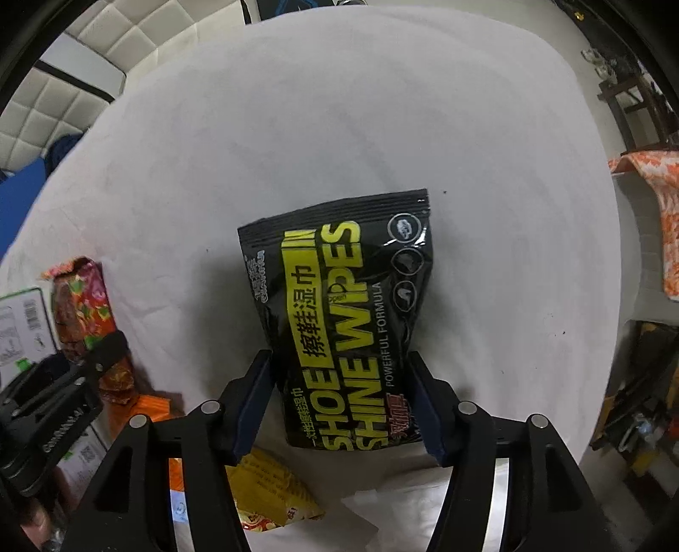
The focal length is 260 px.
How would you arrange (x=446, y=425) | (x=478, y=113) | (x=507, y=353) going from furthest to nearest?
(x=507, y=353)
(x=478, y=113)
(x=446, y=425)

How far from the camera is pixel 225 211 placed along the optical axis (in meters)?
0.123

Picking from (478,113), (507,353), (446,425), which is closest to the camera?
(446,425)

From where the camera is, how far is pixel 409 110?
10.5cm

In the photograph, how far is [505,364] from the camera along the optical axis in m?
0.132

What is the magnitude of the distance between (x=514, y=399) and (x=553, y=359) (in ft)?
0.126

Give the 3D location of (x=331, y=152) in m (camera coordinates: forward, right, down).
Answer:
(0.113, -0.003, -0.064)

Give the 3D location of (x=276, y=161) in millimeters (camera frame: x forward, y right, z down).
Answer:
(116, -31, -63)

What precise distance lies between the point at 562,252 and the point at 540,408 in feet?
0.372

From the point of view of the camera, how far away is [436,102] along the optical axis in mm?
102

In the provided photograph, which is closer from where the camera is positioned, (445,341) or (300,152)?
(300,152)

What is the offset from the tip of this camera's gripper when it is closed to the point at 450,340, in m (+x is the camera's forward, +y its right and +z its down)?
(0.009, 0.063, -0.006)

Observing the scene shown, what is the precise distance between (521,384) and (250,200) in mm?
197

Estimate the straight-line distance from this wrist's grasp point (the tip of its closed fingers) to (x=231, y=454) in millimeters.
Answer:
82

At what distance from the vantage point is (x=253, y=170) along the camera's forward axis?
11.8 centimetres

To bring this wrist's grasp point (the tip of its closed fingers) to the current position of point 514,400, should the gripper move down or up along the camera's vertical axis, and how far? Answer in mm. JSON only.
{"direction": "down", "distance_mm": 40}

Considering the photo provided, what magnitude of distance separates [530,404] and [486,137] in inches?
6.87

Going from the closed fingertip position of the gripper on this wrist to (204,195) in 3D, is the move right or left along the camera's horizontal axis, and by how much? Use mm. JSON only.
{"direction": "left", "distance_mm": 74}

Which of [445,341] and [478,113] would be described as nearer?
[478,113]

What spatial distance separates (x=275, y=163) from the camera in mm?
117

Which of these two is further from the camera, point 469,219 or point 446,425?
point 469,219

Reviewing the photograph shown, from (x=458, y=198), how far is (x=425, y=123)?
0.042m

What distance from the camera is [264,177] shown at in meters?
0.118

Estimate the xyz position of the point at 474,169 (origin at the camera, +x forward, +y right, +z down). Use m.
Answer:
(0.111, 0.069, -0.060)

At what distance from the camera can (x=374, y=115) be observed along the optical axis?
0.354 ft

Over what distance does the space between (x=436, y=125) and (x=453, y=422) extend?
129mm

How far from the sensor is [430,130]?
108 millimetres
